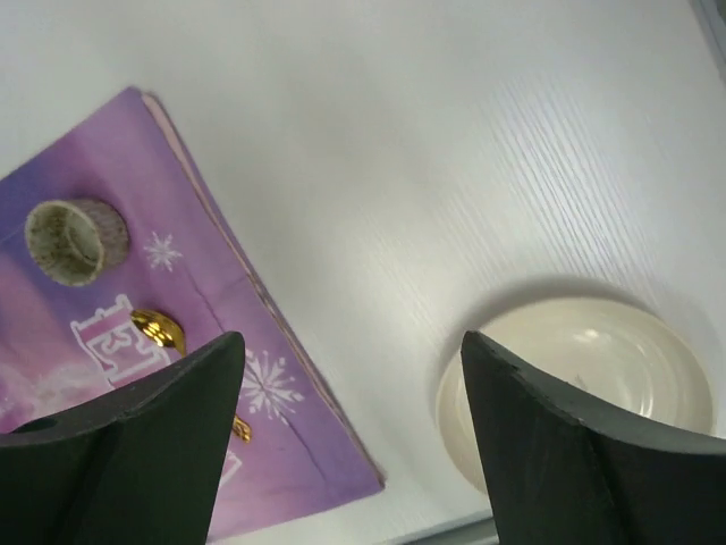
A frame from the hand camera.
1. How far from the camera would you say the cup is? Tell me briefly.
I'd estimate 39.6 centimeters.
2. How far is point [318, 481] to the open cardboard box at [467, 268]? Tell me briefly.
This photo doesn't show any open cardboard box.
